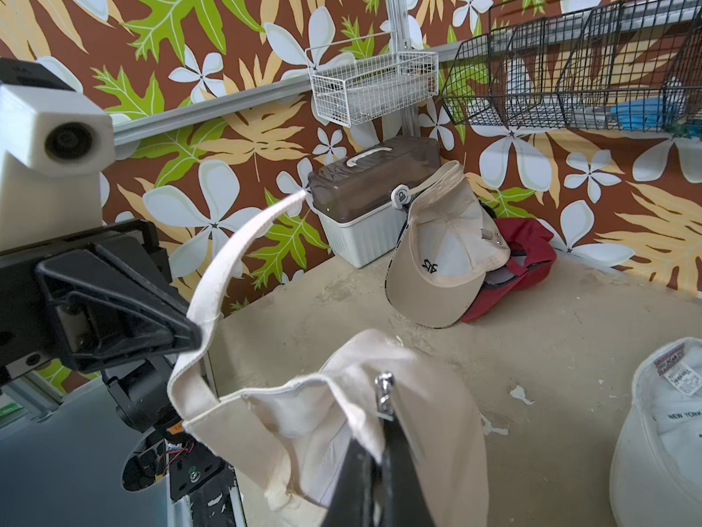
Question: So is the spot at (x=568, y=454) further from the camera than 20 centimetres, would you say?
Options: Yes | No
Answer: Yes

